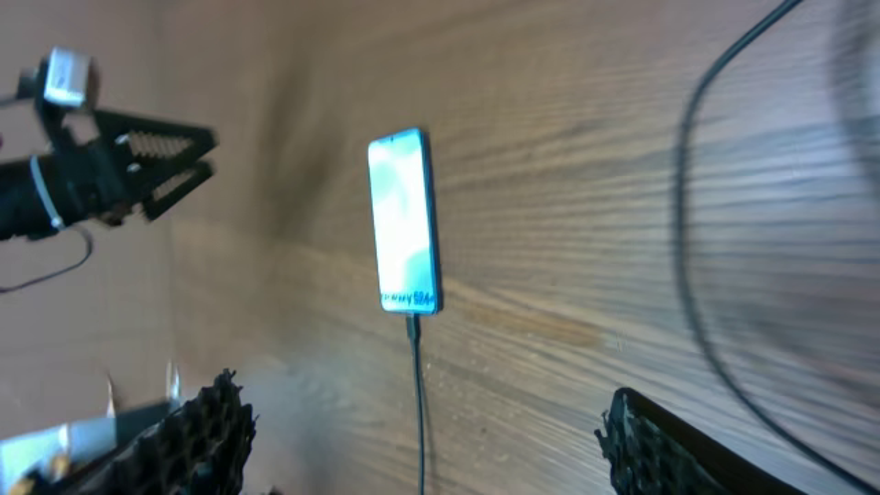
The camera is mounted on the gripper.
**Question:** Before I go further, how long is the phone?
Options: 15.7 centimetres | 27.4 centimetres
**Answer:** 15.7 centimetres

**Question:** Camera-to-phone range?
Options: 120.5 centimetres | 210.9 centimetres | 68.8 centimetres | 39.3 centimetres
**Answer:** 39.3 centimetres

